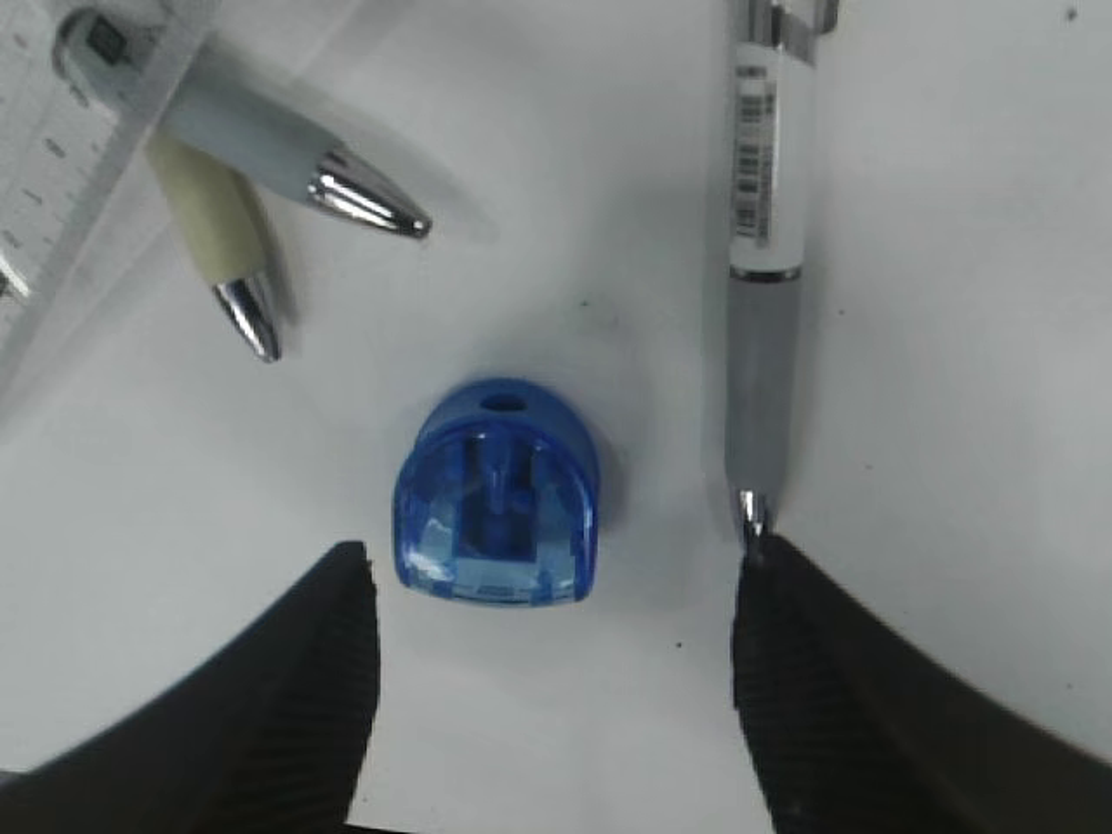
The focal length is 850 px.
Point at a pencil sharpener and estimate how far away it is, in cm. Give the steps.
Location: (496, 496)
Edge pixels: (496, 379), (496, 605)
Apparent size = 605 - 379 = 226 px
Physical size ~ 4.1 cm
Depth = focal length * physical size / apparent size = 850 * 4.1 / 226 = 15.4 cm
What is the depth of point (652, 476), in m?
0.162
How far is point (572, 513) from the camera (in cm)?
14.8
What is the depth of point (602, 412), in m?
0.158
